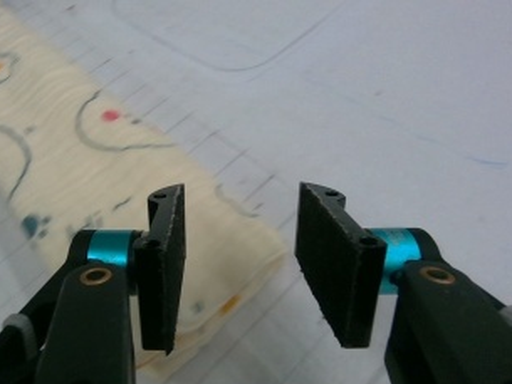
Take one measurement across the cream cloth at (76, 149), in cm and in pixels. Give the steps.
Actual span ≈ 6.9 cm
Opposite edges: (14, 213), (120, 104)
Apparent span = sqrt((120 - 14)^2 + (213 - 104)^2) = 152 px
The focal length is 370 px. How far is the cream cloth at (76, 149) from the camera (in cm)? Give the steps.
Distance = focal length * actual span / apparent span = 370 * 6.9 / 152 = 16.8 cm
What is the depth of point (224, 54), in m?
0.215
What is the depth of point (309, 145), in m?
0.170
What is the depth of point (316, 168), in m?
0.163
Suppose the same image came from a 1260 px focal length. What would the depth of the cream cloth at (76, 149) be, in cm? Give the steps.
Distance = focal length * actual span / apparent span = 1260 * 6.9 / 152 = 57.2 cm
